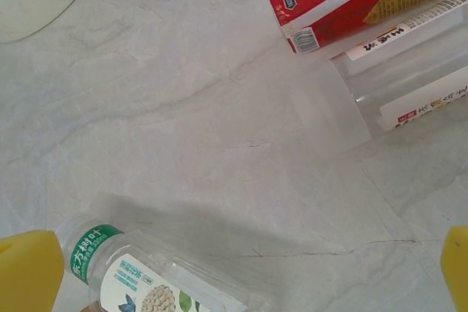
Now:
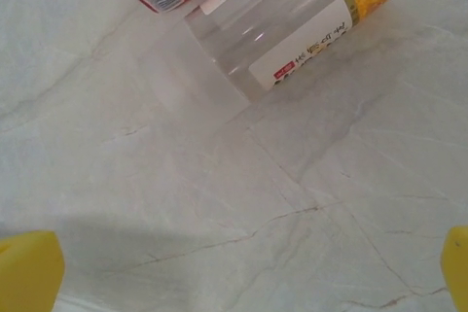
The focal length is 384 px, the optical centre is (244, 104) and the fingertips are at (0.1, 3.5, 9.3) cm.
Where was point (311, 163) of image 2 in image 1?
[414, 201]
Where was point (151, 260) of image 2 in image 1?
[254, 255]
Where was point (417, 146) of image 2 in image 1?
out of view
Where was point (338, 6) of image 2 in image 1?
[465, 72]
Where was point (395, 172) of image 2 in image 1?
out of view
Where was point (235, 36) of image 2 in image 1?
[374, 81]
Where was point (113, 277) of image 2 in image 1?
[218, 261]
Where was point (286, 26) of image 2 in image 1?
[419, 80]
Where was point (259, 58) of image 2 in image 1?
[390, 102]
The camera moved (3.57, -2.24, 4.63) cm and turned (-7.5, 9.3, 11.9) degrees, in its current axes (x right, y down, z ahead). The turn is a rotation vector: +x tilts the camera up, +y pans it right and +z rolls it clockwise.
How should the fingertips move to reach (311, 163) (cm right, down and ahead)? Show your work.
Same point in image 1: (414, 201)
Lens distortion: small
Without the rotation = (414, 201) rotated by (7.5, -9.3, -11.9) degrees = (352, 117)
Parallax in y = 117 - 163 = -46 px
Pixels from centre = 117 - 104 = 13 px
Depth = (focal length * move down - pixels from centre * move ahead) / parallax = (384 * (-2.24) - 13 * 4.63) / (-46) = (-860.16 - 60.19) / (-46) = -920.35 / (-46) = 20.0 cm
Right of the camera = (x - centre x) * depth / focal length = (311 - 244) * 20.0 / 384 = 3.5 cm
Down from the camera = (y - centre y) * depth / focal length = (163 - 104) * 20.0 / 384 = 3.1 cm
From the fingertips = (right, down, depth) - fingertips = (3.5, 3.1, 20.0) - (0.1, 3.5, 9.3) = (3.4, -0.4, 10.7) cm
Between the fingers? no
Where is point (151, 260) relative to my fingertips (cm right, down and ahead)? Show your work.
Same point in image 1: (254, 255)
Lens distortion: small
Without the rotation = (254, 255) rotated by (7.5, -9.3, -11.9) degrees = (217, 201)
Parallax in x = 217 - 151 = 66 px
Pixels from centre = 217 - 244 = -27 px
Depth = (focal length * move right - pixels from centre * move ahead) / parallax = (384 * 3.57 - (-27) * 4.63) / 66 = (1370.88 - (-125.01)) / 66 = 1495.89 / 66 = 22.7 cm
Right of the camera ~ -5.6 cm
Down from the camera ~ 9.4 cm
From the fingertips = (right, down, depth) - fingertips = (-5.6, 9.4, 22.7) - (0.1, 3.5, 9.3) = (-5.7, 5.9, 13.4) cm
Between the fingers? no
